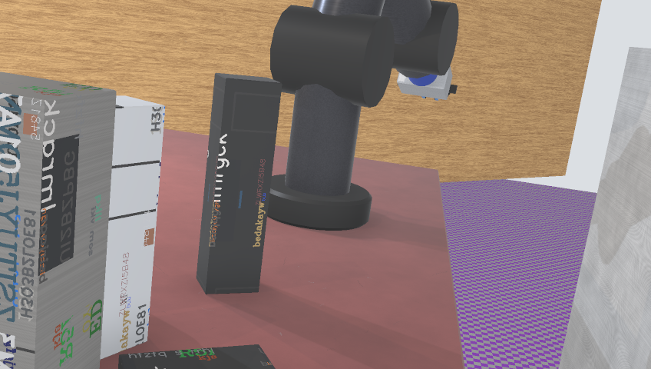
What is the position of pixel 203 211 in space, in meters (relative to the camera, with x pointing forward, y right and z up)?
(0.621, -0.106, -0.024)

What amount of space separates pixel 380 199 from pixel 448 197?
3162 mm

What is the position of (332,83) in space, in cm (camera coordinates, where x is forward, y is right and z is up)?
(80.9, 0.8, 11.4)

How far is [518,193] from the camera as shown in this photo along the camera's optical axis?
448.8cm

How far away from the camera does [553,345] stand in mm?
2270

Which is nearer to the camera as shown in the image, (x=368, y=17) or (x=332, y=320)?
(x=332, y=320)

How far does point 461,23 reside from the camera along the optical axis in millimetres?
4252

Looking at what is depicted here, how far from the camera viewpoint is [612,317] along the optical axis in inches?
42.91

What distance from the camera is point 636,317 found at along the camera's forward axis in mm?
987

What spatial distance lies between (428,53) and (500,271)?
2070 mm

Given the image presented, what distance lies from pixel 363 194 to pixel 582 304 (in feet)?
1.935

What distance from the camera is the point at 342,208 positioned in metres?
0.829

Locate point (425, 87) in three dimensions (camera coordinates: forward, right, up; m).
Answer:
(1.196, 0.167, 0.162)

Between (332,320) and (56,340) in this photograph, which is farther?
(332,320)

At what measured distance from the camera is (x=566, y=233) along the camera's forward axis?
3.670m

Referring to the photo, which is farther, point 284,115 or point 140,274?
point 284,115

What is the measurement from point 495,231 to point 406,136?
3.034 feet

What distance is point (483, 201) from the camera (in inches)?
162.60

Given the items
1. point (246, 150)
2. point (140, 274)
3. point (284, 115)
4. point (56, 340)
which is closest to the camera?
point (56, 340)

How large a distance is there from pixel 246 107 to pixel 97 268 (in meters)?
0.229

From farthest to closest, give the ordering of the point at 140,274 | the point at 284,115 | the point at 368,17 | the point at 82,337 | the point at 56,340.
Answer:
the point at 284,115 > the point at 368,17 > the point at 140,274 > the point at 82,337 > the point at 56,340

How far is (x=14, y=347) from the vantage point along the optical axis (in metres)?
0.339

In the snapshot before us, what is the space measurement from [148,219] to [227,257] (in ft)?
0.435
